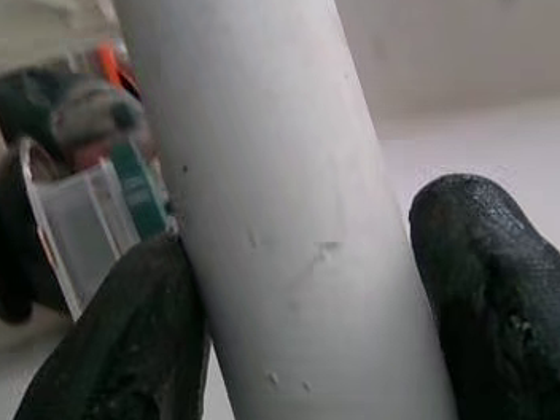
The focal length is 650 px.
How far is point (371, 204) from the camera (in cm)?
7.9
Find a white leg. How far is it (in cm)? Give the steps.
Position in the image: (291, 228)
Edge pixels: (172, 192), (372, 133)
Size in the image = sqrt((372 - 172)^2 + (192 - 133)^2) = 209 px
Real size ≈ 2.7 cm
Distance = focal length * real size / size in the image = 650 * 2.7 / 209 = 8.4 cm
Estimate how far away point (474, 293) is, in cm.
7.1
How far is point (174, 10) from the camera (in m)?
0.078
